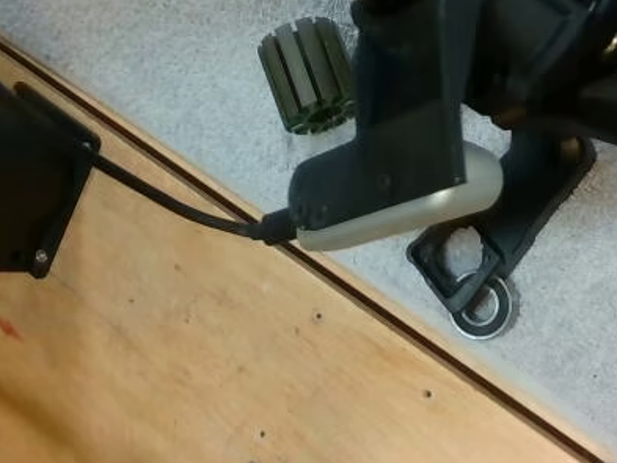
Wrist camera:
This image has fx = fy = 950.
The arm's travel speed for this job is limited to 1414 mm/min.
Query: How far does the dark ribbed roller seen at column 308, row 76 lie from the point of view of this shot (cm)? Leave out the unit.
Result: 44
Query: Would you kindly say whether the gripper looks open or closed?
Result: I can't tell for certain, because the gripper's jaws are not clearly shown in this view.
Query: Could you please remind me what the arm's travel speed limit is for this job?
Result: 1414 mm/min
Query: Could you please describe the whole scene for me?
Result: A dark mechanical assembly with a pale rounded part and a black cable extends over a work area. Below it are a light grey, textured surface and a wooden board, separated by a dark diagonal line. A ribbed cylindrical part and a metal ring with a dark band lie on the grey surface.
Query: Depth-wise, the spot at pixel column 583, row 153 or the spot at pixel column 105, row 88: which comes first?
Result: spot at pixel column 583, row 153
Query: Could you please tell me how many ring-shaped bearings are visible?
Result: There is one ring-shaped bearing visible.
